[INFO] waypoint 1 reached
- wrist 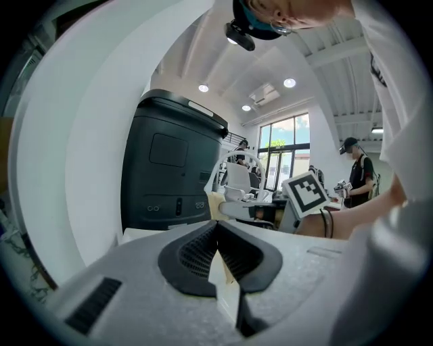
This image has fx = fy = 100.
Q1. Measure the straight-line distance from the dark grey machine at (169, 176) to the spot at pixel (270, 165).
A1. 19.5 feet

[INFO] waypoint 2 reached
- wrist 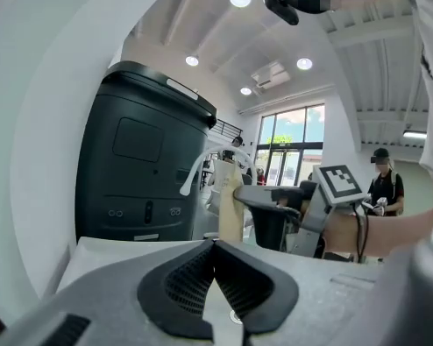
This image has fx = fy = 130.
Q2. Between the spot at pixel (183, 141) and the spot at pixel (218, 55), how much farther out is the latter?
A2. 11.9 feet

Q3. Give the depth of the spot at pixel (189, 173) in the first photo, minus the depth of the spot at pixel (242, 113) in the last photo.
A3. -20.8 feet

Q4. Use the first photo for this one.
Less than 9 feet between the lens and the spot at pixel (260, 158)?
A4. no

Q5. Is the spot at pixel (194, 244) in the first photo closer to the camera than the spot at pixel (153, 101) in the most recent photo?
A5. yes

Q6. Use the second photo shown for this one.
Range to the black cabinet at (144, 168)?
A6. 1.4 feet

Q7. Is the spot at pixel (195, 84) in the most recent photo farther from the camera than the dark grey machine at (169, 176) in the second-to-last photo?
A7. yes

